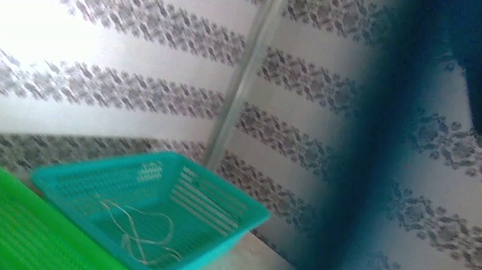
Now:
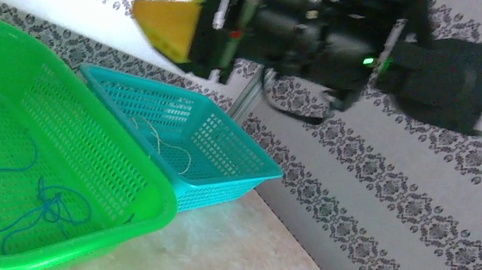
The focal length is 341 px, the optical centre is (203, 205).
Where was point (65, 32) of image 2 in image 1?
[13, 137]
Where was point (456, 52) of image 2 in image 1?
moved
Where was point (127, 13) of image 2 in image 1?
[71, 100]
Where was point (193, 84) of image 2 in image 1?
[158, 140]
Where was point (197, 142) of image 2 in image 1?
[176, 199]
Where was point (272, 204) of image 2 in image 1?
[271, 237]
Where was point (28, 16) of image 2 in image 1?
out of view
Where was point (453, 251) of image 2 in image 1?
[471, 252]
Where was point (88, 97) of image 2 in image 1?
[41, 208]
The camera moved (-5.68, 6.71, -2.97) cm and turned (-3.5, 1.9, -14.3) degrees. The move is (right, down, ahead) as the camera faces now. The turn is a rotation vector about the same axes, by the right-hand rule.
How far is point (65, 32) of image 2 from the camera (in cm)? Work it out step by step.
In image 1: (13, 137)
Lens distortion: small
Corrected for the turn = (13, 137) rotated by (3.5, -1.9, 14.3) degrees = (21, 65)
Shift in x = 21 − 65 = -44 px
Pixels from centre = 21 − 203 = -182 px
Depth = (focal length × move right − pixels from centre × move ahead) ÷ shift = (341 × (-5.68) − (-182) × (-2.97)) ÷ (-44) = (-1936.88 − 540.54) ÷ (-44) = -2477.42 ÷ (-44) = 56.3 cm
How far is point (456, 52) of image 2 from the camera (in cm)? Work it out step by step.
In image 1: it moved, so can't triangulate
Estimated depth ≈ 22.5 cm
